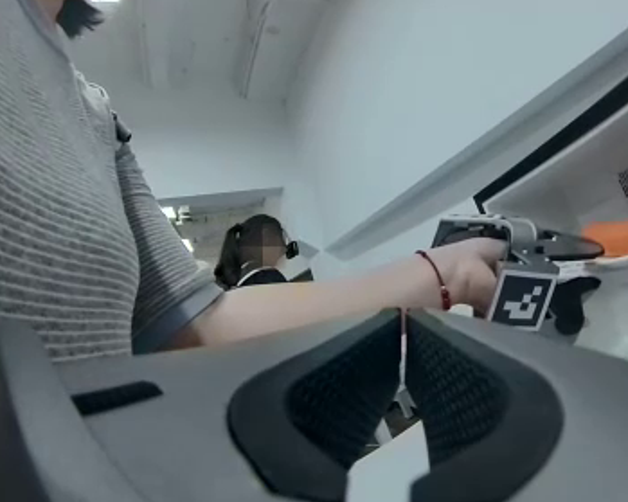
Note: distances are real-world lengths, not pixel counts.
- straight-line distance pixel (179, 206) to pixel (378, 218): 6.4 ft
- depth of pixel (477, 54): 2.3 ft
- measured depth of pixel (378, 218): 5.8 ft
